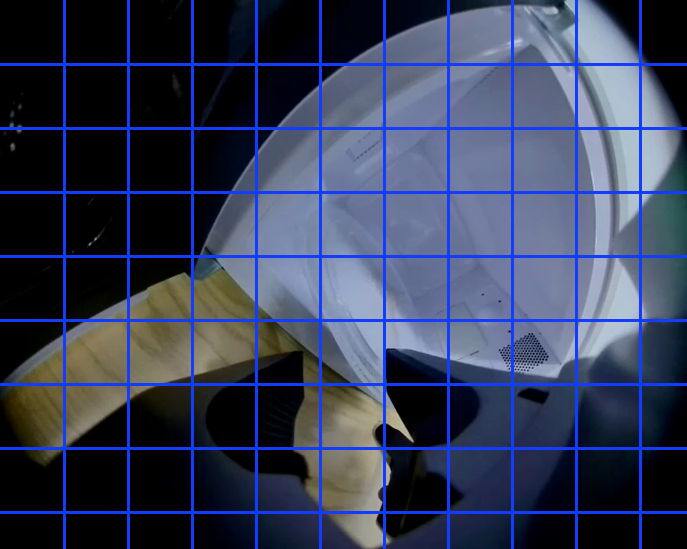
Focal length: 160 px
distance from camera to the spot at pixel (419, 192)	26 cm.
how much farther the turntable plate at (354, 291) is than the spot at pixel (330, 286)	3 cm.
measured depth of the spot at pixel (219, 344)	8 cm.
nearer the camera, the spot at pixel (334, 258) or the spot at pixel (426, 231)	The spot at pixel (334, 258).
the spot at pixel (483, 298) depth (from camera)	24 cm.
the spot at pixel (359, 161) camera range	21 cm.
